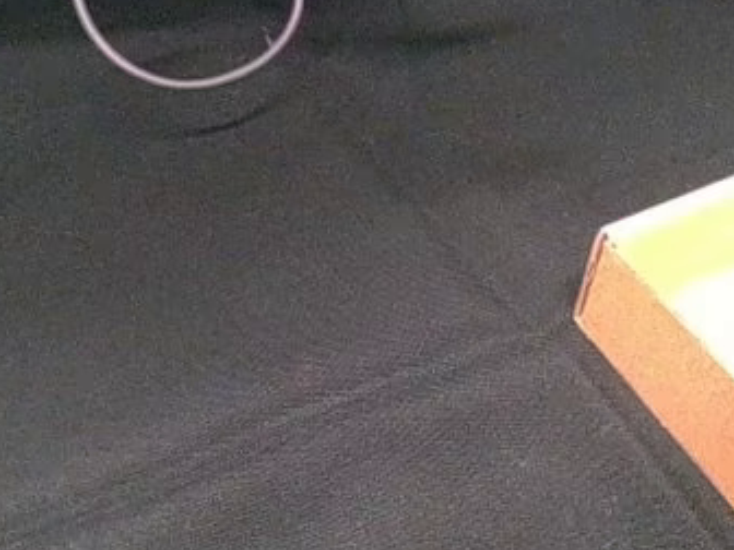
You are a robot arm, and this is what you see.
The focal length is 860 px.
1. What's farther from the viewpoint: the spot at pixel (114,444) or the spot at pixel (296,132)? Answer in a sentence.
The spot at pixel (296,132) is further.
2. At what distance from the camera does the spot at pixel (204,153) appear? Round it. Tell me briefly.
0.33 metres, roughly.
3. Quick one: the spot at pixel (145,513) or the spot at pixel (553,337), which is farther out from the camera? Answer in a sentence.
I'd go with the spot at pixel (553,337).
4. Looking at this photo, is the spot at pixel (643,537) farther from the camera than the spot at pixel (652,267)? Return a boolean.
false
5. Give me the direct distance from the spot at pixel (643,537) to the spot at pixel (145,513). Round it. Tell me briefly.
approx 0.13 metres
